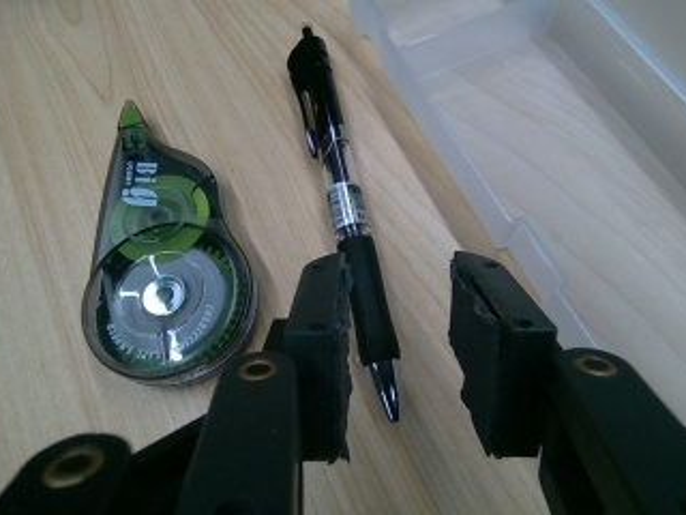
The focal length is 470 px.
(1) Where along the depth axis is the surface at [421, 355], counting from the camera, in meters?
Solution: 0.137
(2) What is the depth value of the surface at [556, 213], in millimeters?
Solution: 151
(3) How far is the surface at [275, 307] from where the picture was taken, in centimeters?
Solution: 14.6
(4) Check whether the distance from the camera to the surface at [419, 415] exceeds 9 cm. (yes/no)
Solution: Yes
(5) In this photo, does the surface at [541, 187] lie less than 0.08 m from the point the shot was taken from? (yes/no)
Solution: No
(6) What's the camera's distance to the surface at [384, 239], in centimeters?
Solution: 15.2
